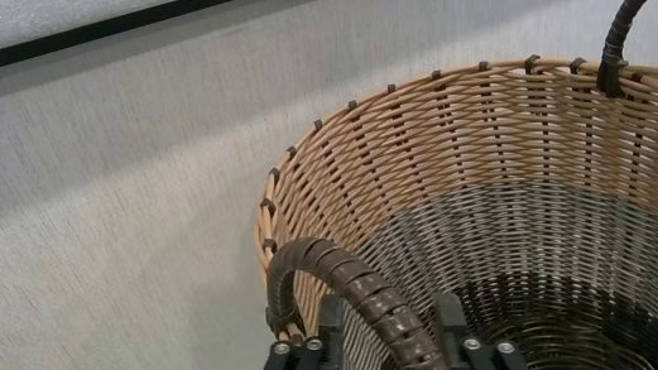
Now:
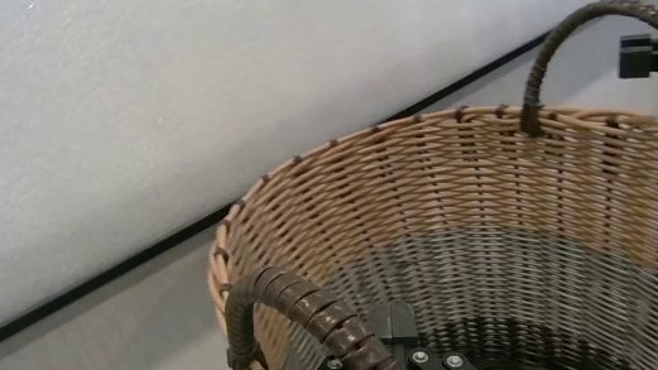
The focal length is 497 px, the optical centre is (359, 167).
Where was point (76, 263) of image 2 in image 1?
[20, 14]
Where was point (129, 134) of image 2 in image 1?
out of view
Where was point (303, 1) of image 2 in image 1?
out of view
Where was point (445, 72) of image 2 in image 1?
out of view
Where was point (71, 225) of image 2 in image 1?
out of view
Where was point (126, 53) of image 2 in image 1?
out of view
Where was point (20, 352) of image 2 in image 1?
out of view
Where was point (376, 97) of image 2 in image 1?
out of view
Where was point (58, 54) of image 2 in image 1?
out of view
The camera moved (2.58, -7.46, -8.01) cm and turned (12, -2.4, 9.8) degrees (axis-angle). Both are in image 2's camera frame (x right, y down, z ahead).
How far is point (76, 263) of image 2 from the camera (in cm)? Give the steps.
Match in image 1: (20, 14)
Lens distortion: small
Without the rotation = (20, 14) rotated by (-12, 2.4, -9.8) degrees = (48, 179)
Disparity in y = 179 − 263 = -84 px
Pixels from centre = 179 − 167 = 12 px
Depth = (focal length × move down − pixels from centre × move ahead) / disparity = (497 × (-7.46) − 12 × (-8.01)) / (-84) = (-3707.62 − (-96.12)) / (-84) = -3611.5 / (-84) = 43.0 cm
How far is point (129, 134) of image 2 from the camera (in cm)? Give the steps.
Match in image 1: out of view, so can't triangulate
Depth by eye ≈ 42.7 cm
